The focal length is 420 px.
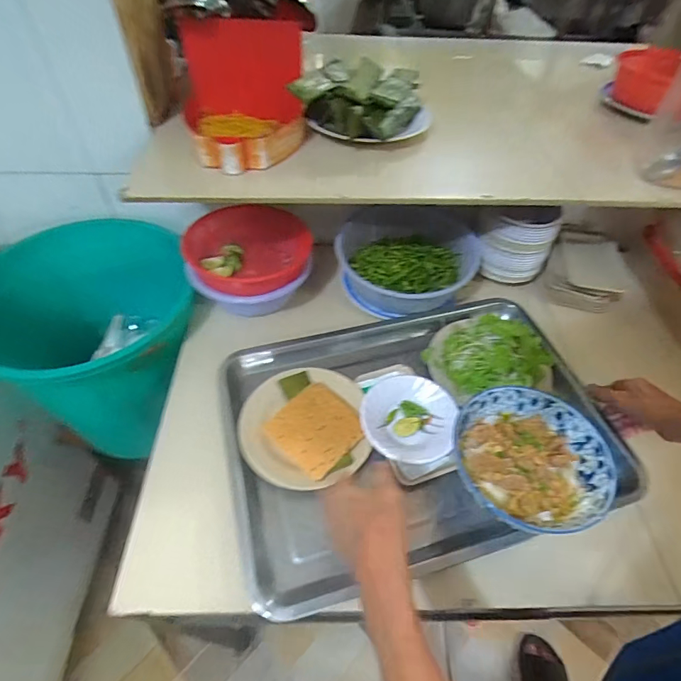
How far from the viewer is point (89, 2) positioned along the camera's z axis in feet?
1.69

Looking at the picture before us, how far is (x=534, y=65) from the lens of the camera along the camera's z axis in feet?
3.46

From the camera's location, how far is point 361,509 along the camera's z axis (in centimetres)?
35.4

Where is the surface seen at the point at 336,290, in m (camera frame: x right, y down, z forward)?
(-0.007, -0.085, 0.715)

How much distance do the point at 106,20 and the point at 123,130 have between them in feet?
0.49

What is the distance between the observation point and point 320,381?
583 millimetres

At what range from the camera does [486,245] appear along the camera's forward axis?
0.67 m

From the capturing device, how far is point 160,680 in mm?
943

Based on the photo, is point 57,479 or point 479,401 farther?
point 57,479

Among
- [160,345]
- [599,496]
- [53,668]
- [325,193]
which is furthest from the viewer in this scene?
[53,668]

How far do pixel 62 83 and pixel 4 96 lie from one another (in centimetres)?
9.9

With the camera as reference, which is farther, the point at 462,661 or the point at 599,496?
the point at 462,661

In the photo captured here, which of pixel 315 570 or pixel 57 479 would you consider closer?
pixel 315 570

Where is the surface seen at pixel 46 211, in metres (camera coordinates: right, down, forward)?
(-0.525, -0.231, 0.755)

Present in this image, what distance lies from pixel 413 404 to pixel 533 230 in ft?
1.10

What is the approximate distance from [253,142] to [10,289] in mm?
447

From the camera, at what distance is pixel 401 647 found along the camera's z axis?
28.3 cm

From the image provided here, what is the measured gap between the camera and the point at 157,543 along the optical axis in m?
0.49

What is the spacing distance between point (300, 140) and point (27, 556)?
3.131 ft

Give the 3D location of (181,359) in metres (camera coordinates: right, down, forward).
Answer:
(-0.236, 0.028, 0.631)

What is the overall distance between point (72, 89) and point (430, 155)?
1.717 ft

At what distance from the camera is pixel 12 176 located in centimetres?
70.8

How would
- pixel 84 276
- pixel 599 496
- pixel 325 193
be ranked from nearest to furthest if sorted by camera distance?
pixel 599 496 → pixel 325 193 → pixel 84 276
